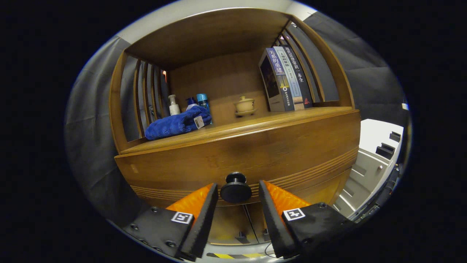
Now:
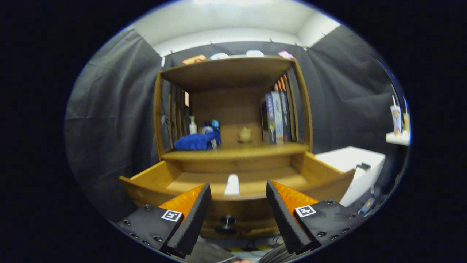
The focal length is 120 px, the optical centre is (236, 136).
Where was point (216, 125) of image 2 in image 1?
[202, 99]
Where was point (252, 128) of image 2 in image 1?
[253, 98]
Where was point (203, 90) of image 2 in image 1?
[183, 64]
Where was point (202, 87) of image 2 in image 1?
[181, 60]
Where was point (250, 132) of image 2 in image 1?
[250, 100]
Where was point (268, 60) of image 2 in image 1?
[259, 12]
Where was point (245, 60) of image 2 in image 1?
[229, 13]
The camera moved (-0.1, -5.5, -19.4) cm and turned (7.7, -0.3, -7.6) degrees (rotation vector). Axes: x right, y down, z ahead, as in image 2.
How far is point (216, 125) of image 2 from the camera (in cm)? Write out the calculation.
Match in image 1: (202, 99)
Lens distortion: too large to triangulate
Depth ≈ 70.3 cm
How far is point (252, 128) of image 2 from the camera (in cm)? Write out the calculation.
Match in image 1: (253, 98)
Lens distortion: too large to triangulate
Depth ≈ 75.8 cm
